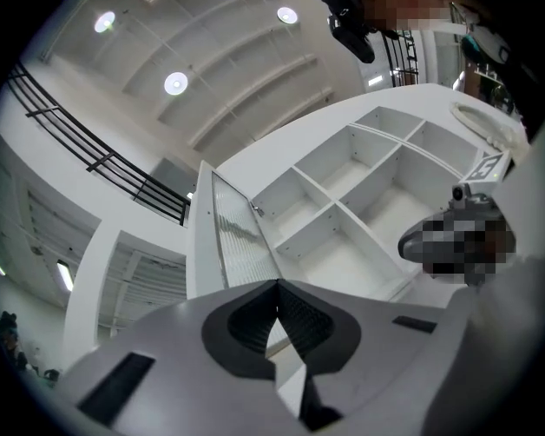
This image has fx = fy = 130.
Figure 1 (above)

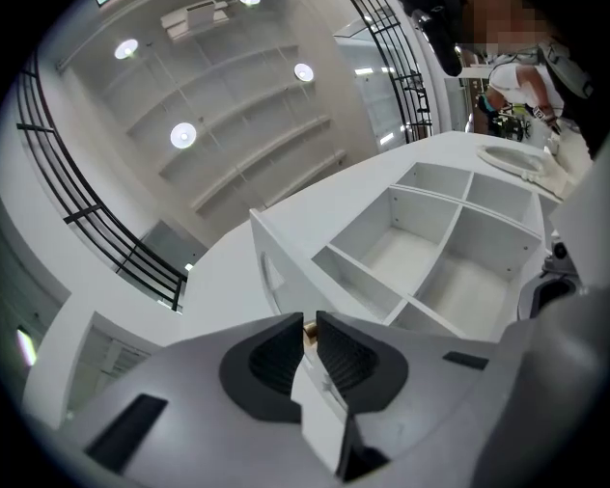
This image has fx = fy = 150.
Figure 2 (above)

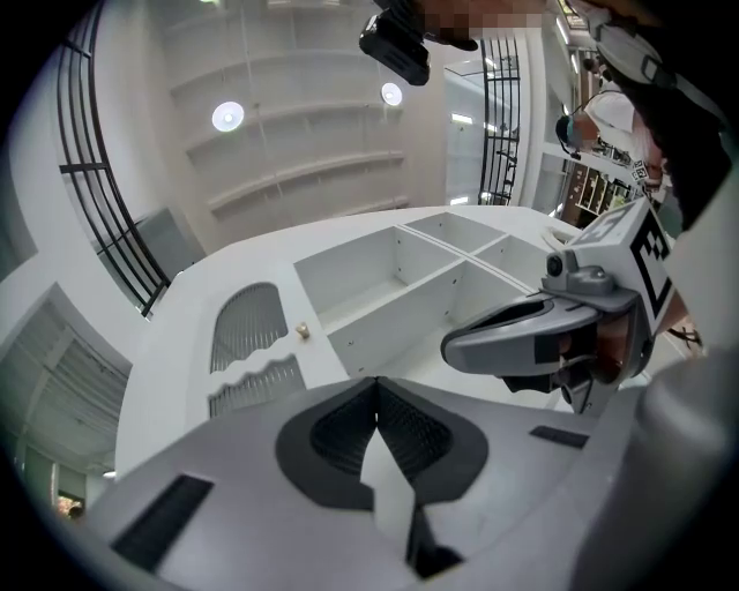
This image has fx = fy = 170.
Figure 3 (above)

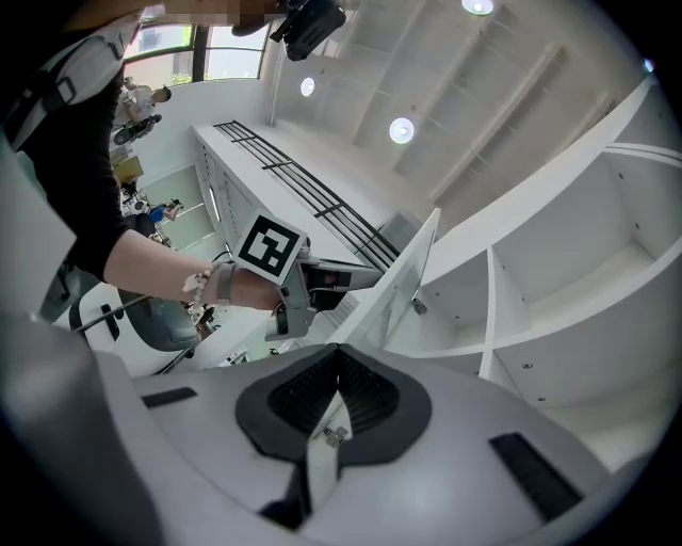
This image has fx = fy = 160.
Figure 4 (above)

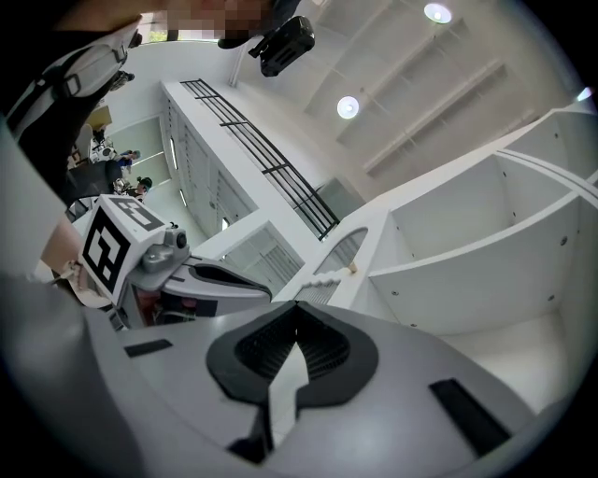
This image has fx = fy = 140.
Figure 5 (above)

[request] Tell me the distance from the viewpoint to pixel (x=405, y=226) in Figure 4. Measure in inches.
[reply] 135.7
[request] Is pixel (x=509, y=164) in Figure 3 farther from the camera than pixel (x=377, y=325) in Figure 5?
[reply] yes
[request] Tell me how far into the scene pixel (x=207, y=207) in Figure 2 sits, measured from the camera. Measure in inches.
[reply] 134.5
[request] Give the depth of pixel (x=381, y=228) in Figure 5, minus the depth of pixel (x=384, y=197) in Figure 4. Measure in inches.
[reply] -119.9
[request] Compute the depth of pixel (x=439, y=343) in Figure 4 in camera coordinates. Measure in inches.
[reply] 18.8
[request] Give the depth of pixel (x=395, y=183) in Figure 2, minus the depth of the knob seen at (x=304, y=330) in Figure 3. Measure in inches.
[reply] 11.6
